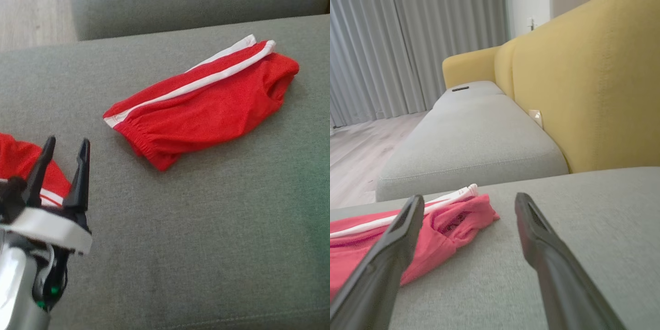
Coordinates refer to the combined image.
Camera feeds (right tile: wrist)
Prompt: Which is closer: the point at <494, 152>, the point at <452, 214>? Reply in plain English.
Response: Comparing the point at <494, 152> with the point at <452, 214>, the nearer to the camera is the point at <452, 214>.

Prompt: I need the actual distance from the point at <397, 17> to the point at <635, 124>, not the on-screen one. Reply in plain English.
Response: Taking depth into account, the point at <397, 17> and the point at <635, 124> are 3623 mm apart.

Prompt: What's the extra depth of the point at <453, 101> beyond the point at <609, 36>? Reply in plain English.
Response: The point at <453, 101> is more remote from the camera than the point at <609, 36> by 997 mm.

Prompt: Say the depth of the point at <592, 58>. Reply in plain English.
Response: The camera sees the point at <592, 58> at a depth of 508 mm.

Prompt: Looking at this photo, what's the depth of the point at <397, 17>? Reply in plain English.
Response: The point at <397, 17> sits 3094 mm from the camera.

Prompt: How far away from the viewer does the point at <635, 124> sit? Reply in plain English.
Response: Seen from the camera, the point at <635, 124> lies at a depth of 527 mm.

